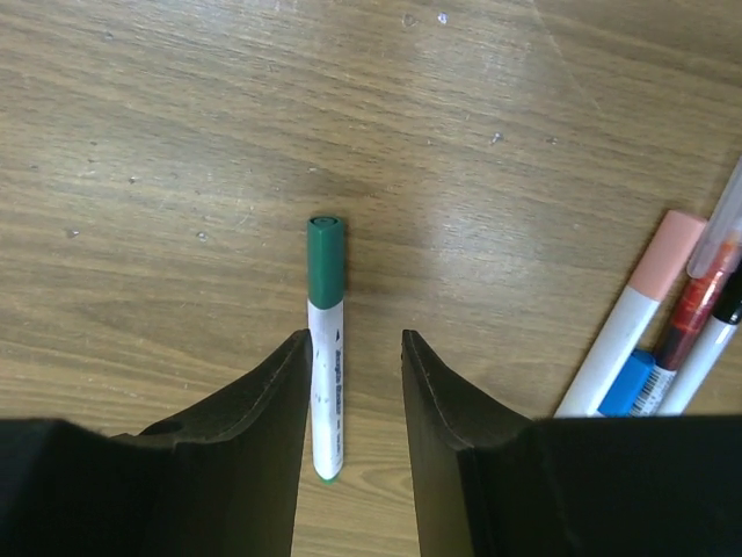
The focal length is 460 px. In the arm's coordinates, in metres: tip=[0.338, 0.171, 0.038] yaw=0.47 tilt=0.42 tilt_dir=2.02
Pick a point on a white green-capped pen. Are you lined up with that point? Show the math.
White green-capped pen: at (326, 337)
Where the gripper would land: (357, 304)
Error right in the image ≈ -0.011 m
Error up in the image ≈ -0.008 m
Image right, in the arm's axes = (cos(yaw), sin(yaw)) = (cos(0.47), sin(0.47)) = (0.892, 0.453)
Image up, in the arm's axes = (-sin(yaw), cos(yaw)) = (-0.453, 0.892)
Move = error right · image right + error up · image up = -0.011 · (0.892, 0.453) + (-0.008) · (-0.453, 0.892) = (-0.006, -0.012) m
New position = tip + move = (0.338, 0.171) + (-0.006, -0.012) = (0.332, 0.159) m
Distance to move = √((-0.006)² + (-0.012)²) = 0.013 m
Lined up (within 0.02 m)? 0.013 < 0.02, so yes
